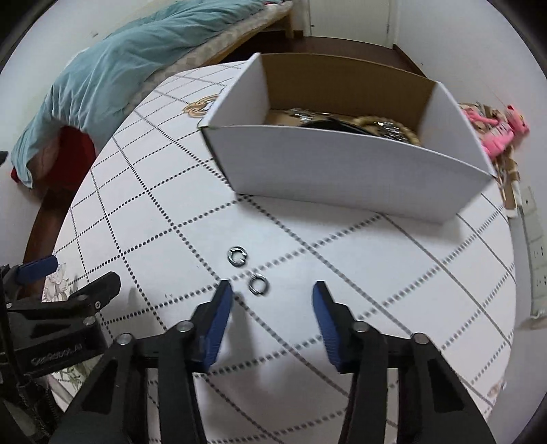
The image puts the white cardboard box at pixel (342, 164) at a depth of 11 cm.
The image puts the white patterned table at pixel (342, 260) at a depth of 14 cm.
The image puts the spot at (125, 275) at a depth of 15 cm.
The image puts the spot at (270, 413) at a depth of 10 cm.
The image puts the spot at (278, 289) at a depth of 13 cm.
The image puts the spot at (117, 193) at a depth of 19 cm.
